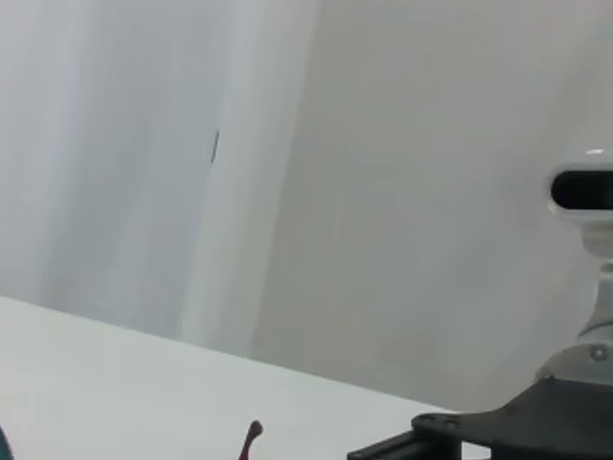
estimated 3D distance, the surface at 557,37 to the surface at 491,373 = 0.47 meters
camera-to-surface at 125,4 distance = 1.08 meters
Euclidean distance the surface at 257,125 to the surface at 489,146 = 0.33 meters
